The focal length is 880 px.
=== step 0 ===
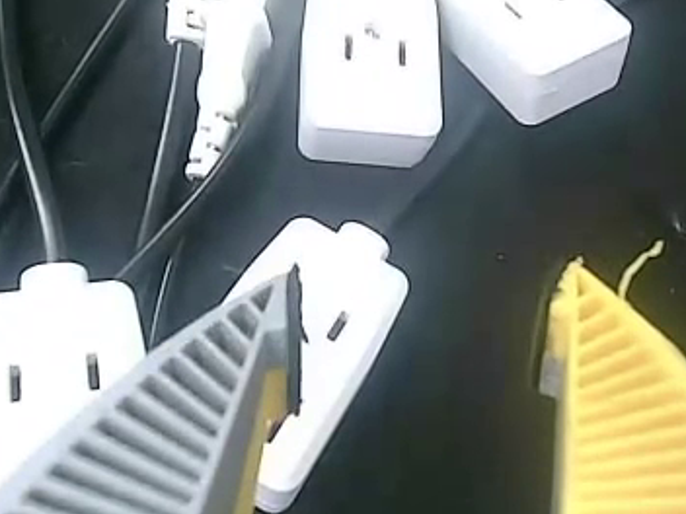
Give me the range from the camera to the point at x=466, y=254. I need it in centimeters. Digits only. 20.0
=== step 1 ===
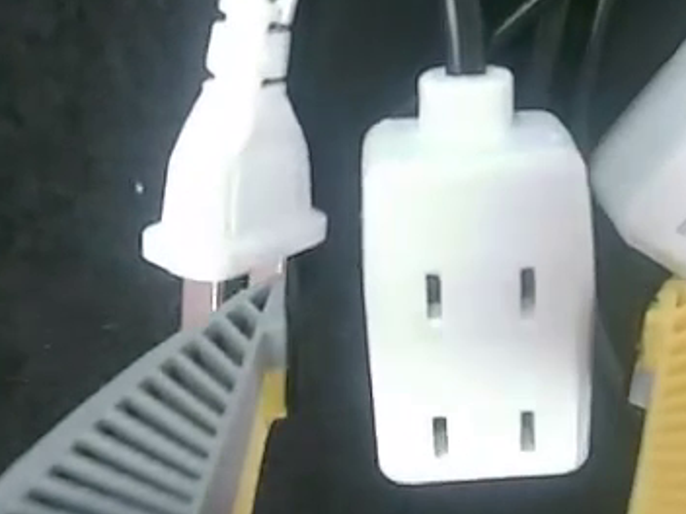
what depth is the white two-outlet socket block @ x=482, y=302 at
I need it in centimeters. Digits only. 11.4
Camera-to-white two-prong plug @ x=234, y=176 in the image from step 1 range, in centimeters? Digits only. 11.7
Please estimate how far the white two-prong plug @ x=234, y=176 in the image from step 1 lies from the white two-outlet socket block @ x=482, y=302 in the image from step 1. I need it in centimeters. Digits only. 3.6
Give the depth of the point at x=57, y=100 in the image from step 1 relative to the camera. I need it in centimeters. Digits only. 12.2
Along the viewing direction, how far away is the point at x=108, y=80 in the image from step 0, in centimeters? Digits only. 20.7
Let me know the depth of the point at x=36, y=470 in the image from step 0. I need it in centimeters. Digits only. 9.2
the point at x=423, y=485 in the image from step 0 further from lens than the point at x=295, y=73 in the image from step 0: no
